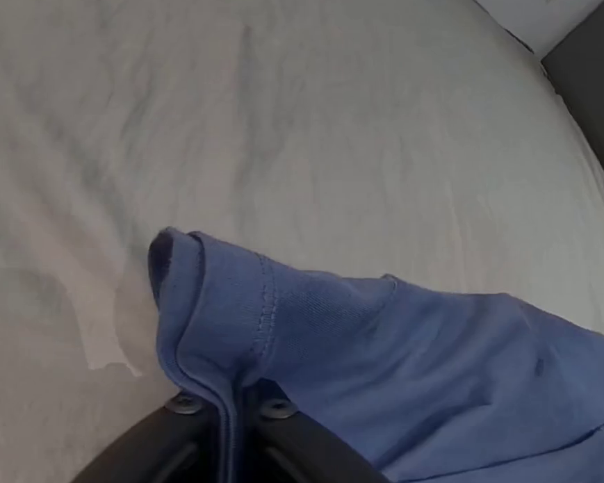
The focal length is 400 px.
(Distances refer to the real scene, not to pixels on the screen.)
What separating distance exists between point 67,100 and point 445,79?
432 mm

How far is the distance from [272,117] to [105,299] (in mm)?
146

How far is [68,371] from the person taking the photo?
0.114 metres

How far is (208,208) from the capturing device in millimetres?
174

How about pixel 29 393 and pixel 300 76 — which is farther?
pixel 300 76

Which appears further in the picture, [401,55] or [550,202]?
[550,202]

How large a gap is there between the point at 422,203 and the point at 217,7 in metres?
0.206

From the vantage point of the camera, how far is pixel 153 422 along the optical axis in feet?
0.262

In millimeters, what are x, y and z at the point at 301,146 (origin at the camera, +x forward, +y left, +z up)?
(229, 0, 56)

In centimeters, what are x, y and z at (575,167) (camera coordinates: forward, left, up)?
(71.3, -58.7, 13.9)

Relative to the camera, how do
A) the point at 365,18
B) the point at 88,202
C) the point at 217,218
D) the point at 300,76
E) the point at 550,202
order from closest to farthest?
1. the point at 88,202
2. the point at 217,218
3. the point at 300,76
4. the point at 365,18
5. the point at 550,202

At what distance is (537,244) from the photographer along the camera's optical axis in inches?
15.08

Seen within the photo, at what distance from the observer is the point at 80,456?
0.105 meters

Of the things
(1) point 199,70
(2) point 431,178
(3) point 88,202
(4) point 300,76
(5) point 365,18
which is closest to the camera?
(3) point 88,202

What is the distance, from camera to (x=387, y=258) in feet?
0.756

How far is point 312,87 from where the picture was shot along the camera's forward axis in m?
0.265

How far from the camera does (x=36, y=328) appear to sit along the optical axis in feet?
0.371

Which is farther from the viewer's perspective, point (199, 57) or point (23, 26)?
point (199, 57)

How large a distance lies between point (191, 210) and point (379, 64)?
0.879ft

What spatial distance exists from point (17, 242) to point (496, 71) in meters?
0.801

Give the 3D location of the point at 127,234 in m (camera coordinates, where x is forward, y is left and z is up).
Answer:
(0.147, 0.069, 0.002)

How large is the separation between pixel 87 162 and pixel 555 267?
45.2 cm

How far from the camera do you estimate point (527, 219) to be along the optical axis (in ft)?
1.292
